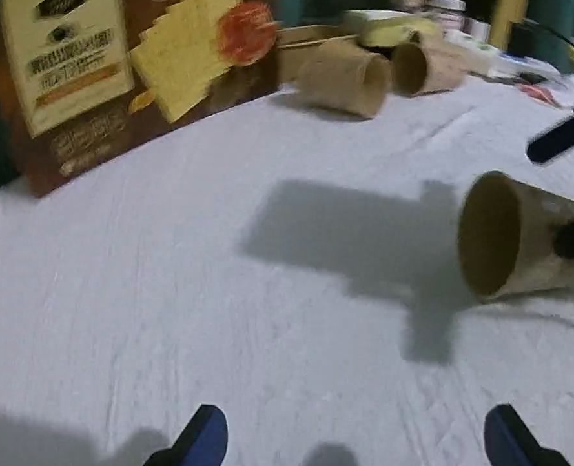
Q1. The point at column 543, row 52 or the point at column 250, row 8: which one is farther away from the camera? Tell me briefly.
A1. The point at column 543, row 52 is more distant.

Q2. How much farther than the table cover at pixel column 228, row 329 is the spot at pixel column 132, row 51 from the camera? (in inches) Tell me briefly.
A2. Depth difference is 5.6 inches.

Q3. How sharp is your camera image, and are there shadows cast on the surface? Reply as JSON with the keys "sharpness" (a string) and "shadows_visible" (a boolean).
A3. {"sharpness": "blurry", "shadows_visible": true}

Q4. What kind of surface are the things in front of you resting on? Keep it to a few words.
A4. A white, cloth-like tabletop

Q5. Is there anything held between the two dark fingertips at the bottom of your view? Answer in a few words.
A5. No, nothing between them

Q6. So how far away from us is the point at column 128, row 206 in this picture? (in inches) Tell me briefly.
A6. 12.6 inches, roughly.

